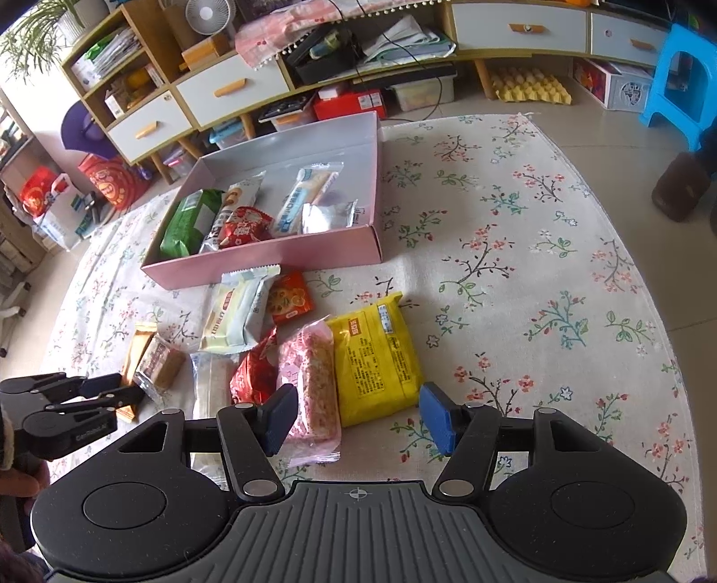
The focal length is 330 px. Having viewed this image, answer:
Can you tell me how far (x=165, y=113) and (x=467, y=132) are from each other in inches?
43.25

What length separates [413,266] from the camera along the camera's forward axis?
26.4cm

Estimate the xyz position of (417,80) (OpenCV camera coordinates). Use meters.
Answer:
(0.184, -0.717, 0.863)

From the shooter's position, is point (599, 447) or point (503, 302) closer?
point (599, 447)

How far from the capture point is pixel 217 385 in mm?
232

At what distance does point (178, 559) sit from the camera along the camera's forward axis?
3.5cm

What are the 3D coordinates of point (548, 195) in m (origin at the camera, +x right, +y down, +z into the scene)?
(0.178, -0.107, 0.266)

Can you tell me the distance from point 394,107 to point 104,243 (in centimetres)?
95.9

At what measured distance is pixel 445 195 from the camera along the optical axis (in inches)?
11.70

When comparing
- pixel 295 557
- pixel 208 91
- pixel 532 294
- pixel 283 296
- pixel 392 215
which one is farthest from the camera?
pixel 208 91

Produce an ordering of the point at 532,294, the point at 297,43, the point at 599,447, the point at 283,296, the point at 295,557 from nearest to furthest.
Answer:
the point at 295,557
the point at 599,447
the point at 532,294
the point at 283,296
the point at 297,43

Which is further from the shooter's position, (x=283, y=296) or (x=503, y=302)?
(x=283, y=296)

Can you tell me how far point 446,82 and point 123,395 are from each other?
45.06 inches

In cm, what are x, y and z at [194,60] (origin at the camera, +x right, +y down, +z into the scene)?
(-52.8, -79.6, 75.4)

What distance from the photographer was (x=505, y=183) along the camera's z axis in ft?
0.942

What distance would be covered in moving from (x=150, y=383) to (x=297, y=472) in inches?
6.17

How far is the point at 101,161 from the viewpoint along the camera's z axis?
104.6cm

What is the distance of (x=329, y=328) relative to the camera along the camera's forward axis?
0.227 m

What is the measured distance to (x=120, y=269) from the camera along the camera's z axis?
390 mm

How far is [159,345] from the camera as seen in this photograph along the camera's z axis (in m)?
0.265

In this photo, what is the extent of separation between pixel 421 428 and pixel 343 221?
170mm

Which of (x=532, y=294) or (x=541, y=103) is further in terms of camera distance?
(x=541, y=103)

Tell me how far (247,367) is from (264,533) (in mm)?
183
